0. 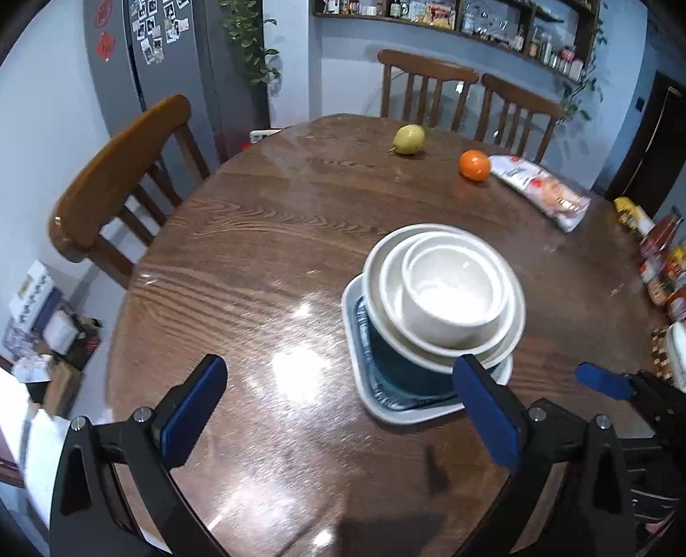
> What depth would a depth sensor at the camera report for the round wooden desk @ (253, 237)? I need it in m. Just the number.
0.325
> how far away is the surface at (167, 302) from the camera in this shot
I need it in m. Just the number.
0.263
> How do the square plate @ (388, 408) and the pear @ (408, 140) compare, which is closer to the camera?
square plate
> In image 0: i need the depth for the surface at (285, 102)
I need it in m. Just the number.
1.173
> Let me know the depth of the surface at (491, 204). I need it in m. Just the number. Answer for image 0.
0.395
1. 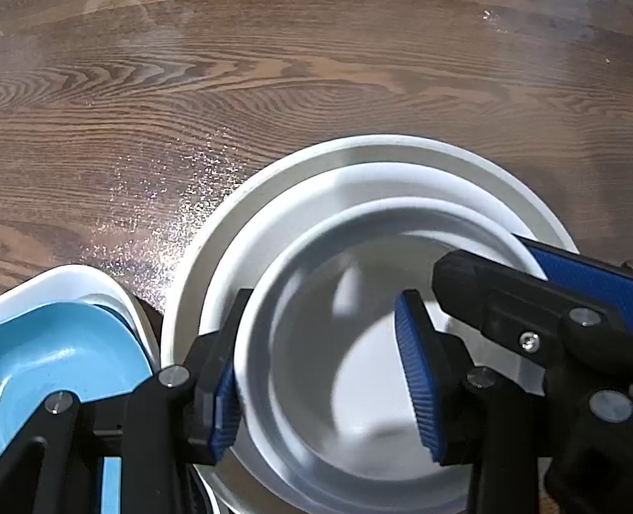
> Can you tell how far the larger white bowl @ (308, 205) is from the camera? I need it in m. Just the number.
0.127
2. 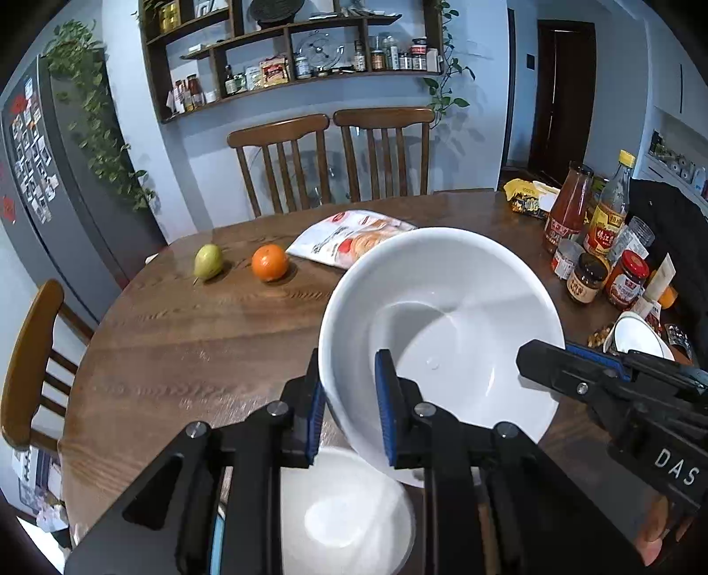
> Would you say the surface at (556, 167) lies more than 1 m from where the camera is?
Yes.
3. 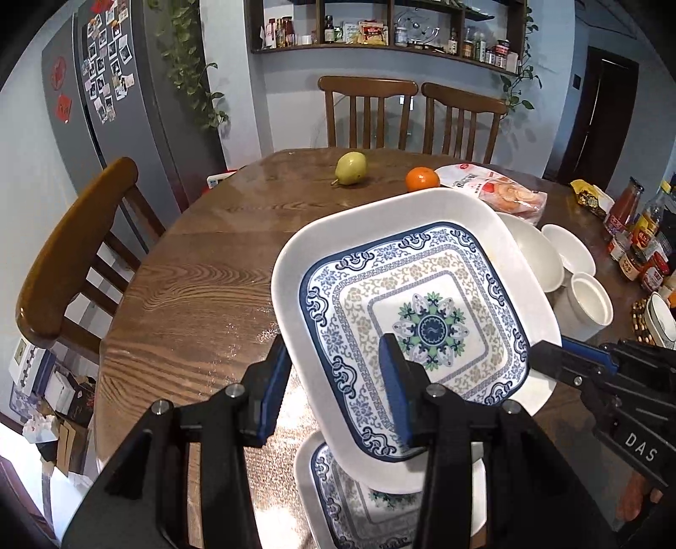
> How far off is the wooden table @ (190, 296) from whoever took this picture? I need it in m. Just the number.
0.293
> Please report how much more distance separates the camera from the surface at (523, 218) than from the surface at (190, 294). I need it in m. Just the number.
0.056
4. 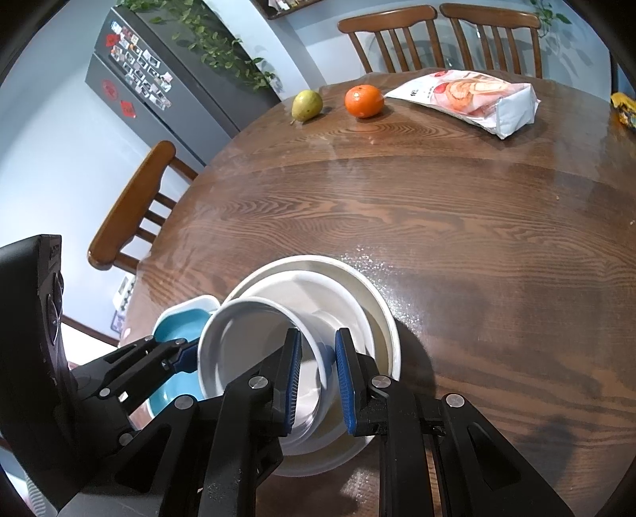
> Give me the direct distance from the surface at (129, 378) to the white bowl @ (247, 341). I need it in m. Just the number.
0.080
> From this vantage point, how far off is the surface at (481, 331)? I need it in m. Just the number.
0.141
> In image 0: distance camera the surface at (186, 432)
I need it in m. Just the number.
0.069
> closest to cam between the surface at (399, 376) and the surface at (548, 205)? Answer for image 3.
surface at (399, 376)
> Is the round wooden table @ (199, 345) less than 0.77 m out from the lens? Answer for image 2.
Yes.
